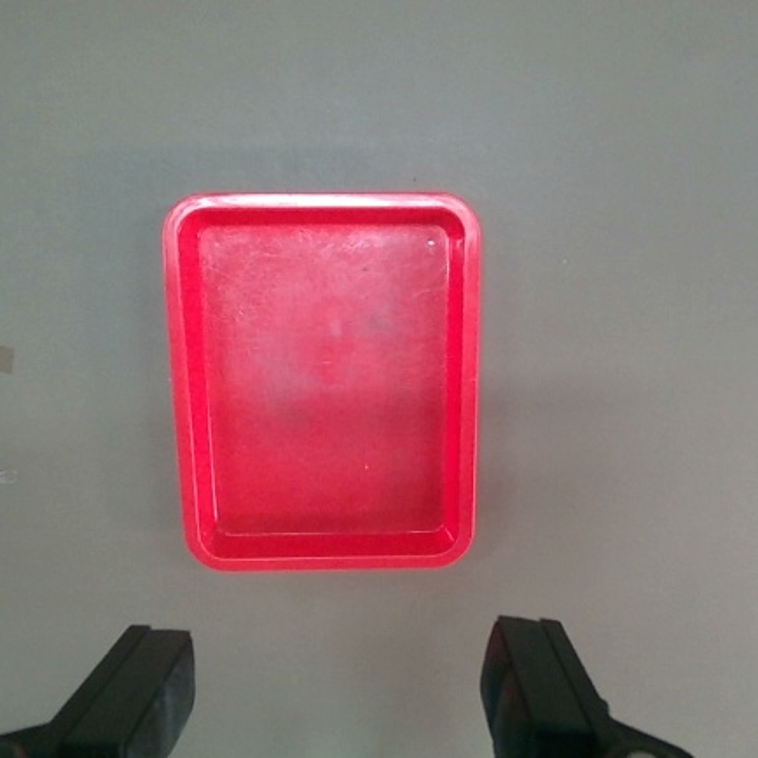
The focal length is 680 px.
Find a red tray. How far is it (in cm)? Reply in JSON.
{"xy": [325, 310], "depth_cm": 59.9}
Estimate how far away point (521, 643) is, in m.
0.208
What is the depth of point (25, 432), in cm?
61.7
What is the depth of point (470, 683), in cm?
68.8
